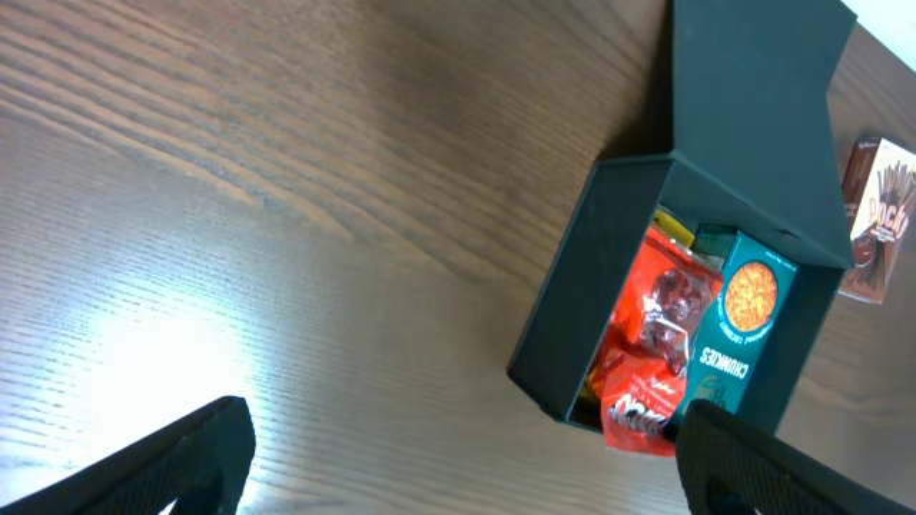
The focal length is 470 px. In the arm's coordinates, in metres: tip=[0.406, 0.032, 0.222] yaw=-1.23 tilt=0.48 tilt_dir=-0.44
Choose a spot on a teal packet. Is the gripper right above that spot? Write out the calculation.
Teal packet: at (759, 272)
Going straight down, the gripper lands at: (340, 268)
Error right in the image ≈ 0.321 m
Error up in the image ≈ -0.009 m
Image right, in the arm's axes = (cos(yaw), sin(yaw)) = (cos(-1.23), sin(-1.23)) = (0.334, -0.942)
Image up, in the arm's axes = (-sin(yaw), cos(yaw)) = (0.942, 0.334)
Move = error right * image right + error up * image up = 0.321 * (0.334, -0.942) + (-0.009) * (0.942, 0.334) = (0.099, -0.305) m
Target = tip + move = (0.406, 0.032) + (0.099, -0.305) = (0.505, -0.273) m
Distance to move = sqrt(0.099^2 + (-0.305)^2) = 0.321 m
Lined up (within 0.02 m)? 0.321 >= 0.02, so no
